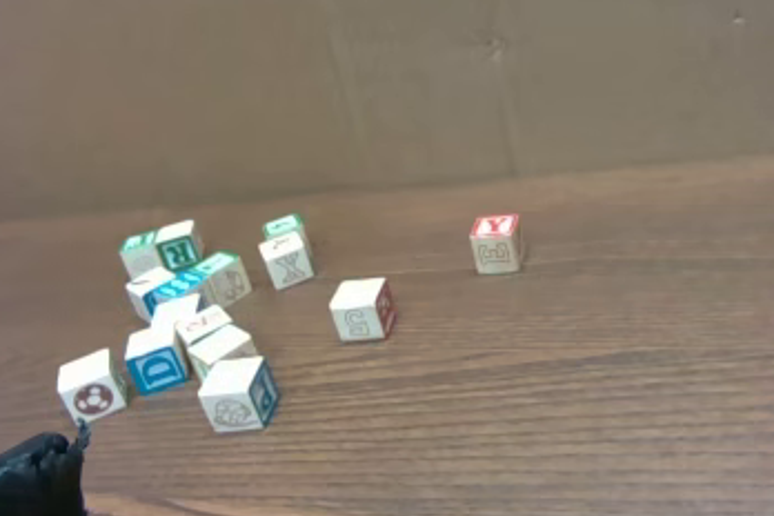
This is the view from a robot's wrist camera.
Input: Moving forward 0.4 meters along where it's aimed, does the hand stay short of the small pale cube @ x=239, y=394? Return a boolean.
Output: false
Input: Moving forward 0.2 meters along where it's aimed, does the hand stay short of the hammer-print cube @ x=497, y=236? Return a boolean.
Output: true
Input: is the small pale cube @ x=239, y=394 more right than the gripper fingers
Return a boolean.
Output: false
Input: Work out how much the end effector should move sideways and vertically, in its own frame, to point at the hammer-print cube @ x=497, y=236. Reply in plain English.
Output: The sideways and vertical offset from the gripper's axis to the hammer-print cube @ x=497, y=236 is 2.1 centimeters to the right and 15.0 centimeters down.
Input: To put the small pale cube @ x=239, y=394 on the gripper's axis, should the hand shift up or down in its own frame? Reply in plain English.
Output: To aim directly at the small pale cube @ x=239, y=394, the end effector must shift, in its own frame, down.
